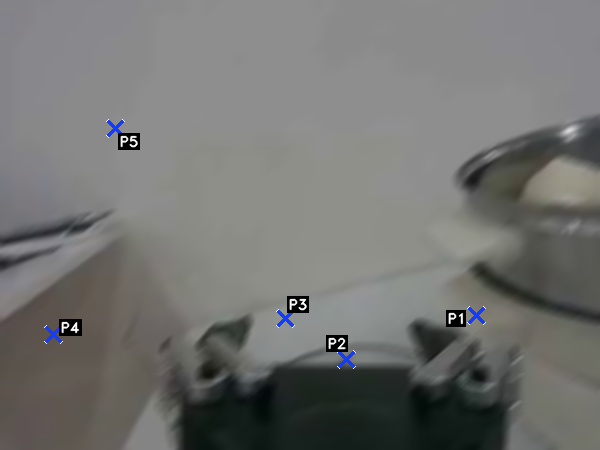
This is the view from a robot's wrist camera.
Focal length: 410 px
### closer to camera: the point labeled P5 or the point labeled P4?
the point labeled P5

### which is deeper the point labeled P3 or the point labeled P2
the point labeled P3

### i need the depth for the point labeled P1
0.310 m

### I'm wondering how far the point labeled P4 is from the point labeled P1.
0.782 m

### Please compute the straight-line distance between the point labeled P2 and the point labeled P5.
0.500 m

